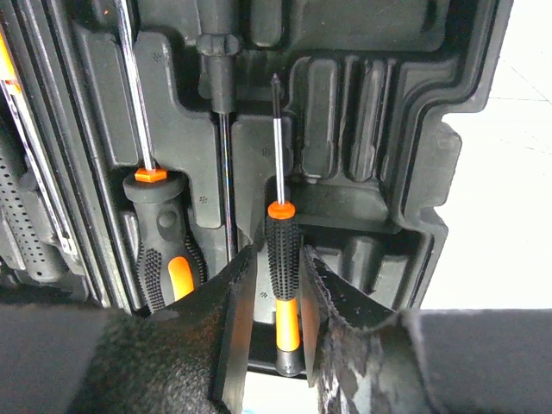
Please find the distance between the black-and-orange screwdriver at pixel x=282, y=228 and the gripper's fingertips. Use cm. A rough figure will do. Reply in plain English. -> It's 2 centimetres.
